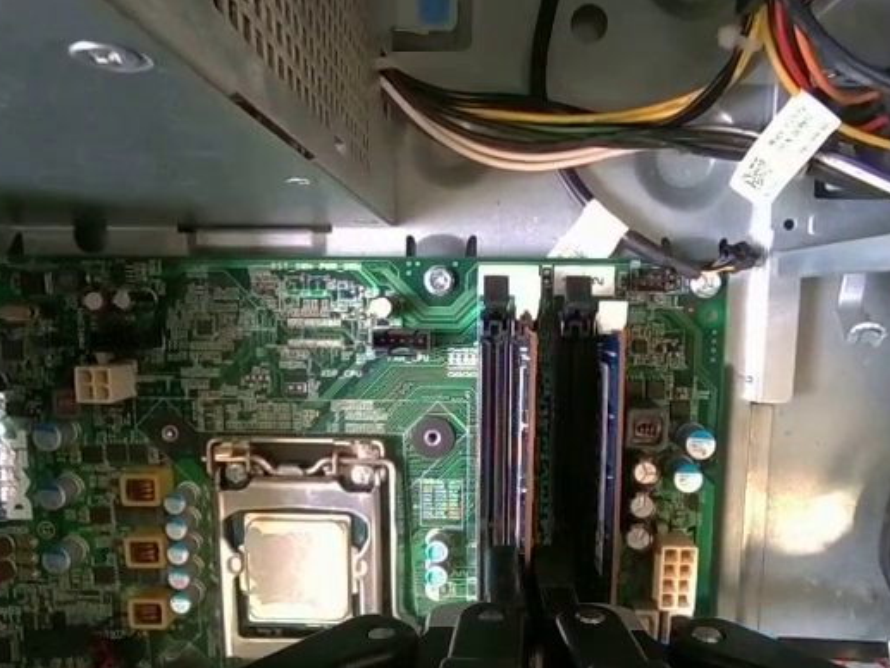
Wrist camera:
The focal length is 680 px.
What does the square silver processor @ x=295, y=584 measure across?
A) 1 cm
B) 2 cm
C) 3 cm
C)
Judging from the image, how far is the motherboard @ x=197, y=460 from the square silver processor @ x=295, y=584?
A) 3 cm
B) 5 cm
B)
